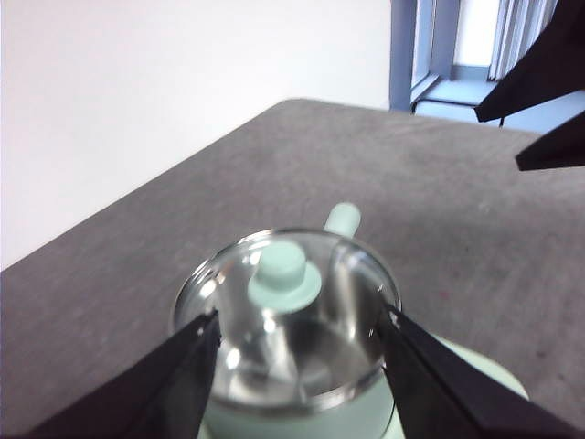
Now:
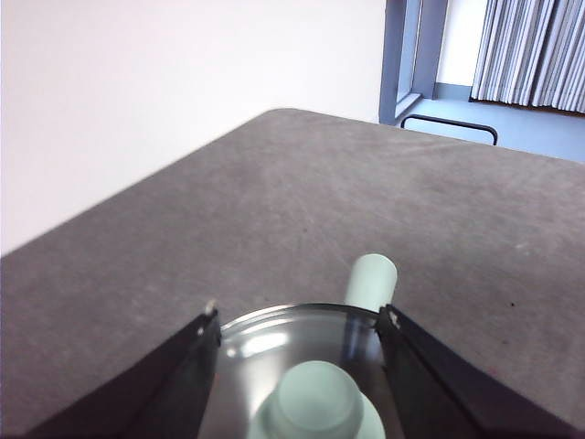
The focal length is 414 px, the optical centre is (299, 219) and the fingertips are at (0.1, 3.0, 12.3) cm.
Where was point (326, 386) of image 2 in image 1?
[287, 254]
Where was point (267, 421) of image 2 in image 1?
[258, 276]
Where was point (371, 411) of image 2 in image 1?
[313, 267]
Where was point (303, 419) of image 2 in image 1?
[274, 267]
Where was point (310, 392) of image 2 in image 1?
[277, 257]
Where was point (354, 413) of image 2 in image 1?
[301, 266]
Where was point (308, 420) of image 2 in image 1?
[275, 268]
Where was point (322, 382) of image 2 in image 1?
[285, 253]
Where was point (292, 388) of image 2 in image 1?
[268, 256]
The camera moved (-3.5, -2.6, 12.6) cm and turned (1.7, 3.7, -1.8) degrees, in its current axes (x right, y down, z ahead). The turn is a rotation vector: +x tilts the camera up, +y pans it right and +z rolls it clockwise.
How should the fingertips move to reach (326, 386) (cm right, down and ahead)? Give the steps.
Same point in image 1: (287, 254)
Lens distortion: small
Corrected for the turn = (287, 254) rotated by (-1.7, -3.7, 1.8) degrees = (259, 266)
Shift in y = 266 - 386 = -120 px
Pixels from centre = 266 - 219 = 47 px
Depth = (focal length · move down - pixels from centre · move ahead) / shift = (414 · (-2.6) - 47 · 12.6) / (-120) = (-1076.4 - 592.2) / (-120) = -1668.6 / (-120) = 13.9 cm
Right of the camera = (x - centre x) · depth / focal length = (326 - 299) · 13.9 / 414 = 0.9 cm
Down from the camera = (y - centre y) · depth / focal length = (386 - 219) · 13.9 / 414 = 5.6 cm
Offset = (right, down, depth) - fingertips = (0.9, 5.6, 13.9) - (0.1, 3.0, 12.3) = (0.8, 2.6, 1.6) cm
Between the fingers? no
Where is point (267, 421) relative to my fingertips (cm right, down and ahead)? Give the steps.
Same point in image 1: (258, 276)
Lens distortion: small
Corrected for the turn = (258, 276) rotated by (-1.7, -3.7, 1.8) degrees = (229, 287)
Shift in y = 287 - 421 = -134 px
Pixels from centre = 287 - 219 = 68 px
Depth = (focal length · move down - pixels from centre · move ahead) / shift = (414 · (-2.6) - 68 · 12.6) / (-134) = (-1076.4 - 856.8) / (-134) = -1933.2 / (-134) = 14.4 cm
Right of the camera = (x - centre x) · depth / focal length = (267 - 299) · 14.4 / 414 = -1.1 cm
Down from the camera = (y - centre y) · depth / focal length = (421 - 219) · 14.4 / 414 = 7.0 cm
Offset = (right, down, depth) - fingertips = (-1.1, 7.0, 14.4) - (0.1, 3.0, 12.3) = (-1.2, 4.0, 2.1) cm
Between the fingers? no
